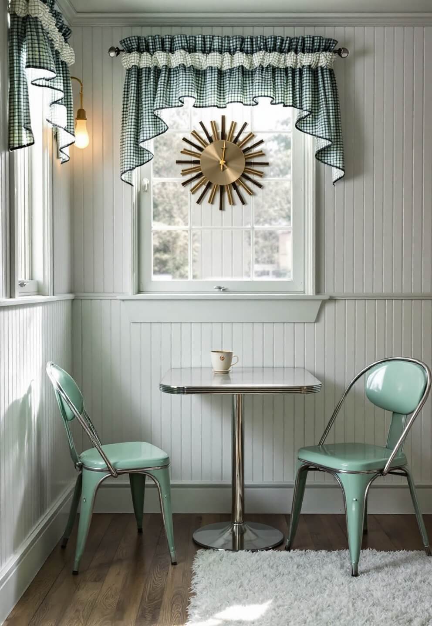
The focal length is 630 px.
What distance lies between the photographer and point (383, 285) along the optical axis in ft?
11.0

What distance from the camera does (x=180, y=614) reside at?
227cm

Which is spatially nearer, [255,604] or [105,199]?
[255,604]

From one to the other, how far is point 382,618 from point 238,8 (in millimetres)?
2836

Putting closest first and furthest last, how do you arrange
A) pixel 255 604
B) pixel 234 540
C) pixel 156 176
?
pixel 255 604 < pixel 234 540 < pixel 156 176

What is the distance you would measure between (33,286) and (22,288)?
16cm

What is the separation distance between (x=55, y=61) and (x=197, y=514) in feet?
7.69

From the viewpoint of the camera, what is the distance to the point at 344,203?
335cm

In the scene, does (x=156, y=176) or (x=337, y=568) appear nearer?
(x=337, y=568)

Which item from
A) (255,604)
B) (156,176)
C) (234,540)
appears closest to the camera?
(255,604)

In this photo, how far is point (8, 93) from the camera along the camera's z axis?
2.37m

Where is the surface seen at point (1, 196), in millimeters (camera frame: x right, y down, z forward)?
(-781, -425, 2291)

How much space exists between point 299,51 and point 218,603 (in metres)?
2.61

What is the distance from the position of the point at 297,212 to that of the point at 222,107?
0.68 meters

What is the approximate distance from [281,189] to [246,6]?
927mm

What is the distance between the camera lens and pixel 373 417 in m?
3.38

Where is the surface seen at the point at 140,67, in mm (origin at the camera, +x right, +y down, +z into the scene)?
(-387, -1254, 3211)

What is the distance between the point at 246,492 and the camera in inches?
133

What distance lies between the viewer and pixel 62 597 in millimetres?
2406

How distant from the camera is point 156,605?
2.35 meters

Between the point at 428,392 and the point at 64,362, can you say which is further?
the point at 64,362

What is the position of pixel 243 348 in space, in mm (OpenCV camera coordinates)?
(145, 192, 3369)

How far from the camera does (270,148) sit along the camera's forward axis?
3398 millimetres
